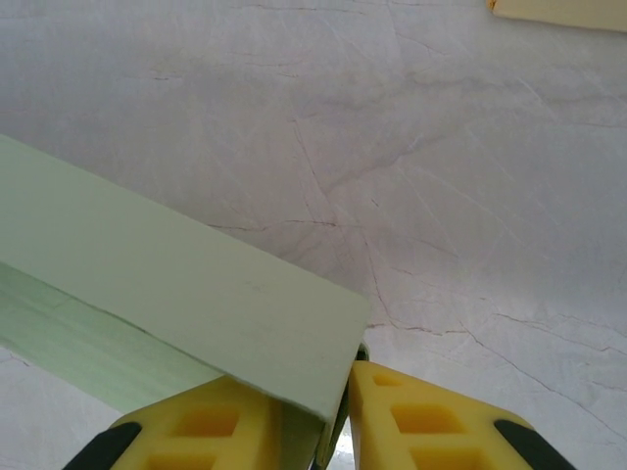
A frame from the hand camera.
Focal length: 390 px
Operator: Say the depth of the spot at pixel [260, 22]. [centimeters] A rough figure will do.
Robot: 21 centimetres
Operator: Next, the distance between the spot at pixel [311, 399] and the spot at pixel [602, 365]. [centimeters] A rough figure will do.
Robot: 17 centimetres
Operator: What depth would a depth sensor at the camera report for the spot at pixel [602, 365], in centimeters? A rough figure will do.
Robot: 17 centimetres
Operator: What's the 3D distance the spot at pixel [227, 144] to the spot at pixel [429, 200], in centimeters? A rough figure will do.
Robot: 11 centimetres
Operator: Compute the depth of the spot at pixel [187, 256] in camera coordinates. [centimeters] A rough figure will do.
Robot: 9 centimetres
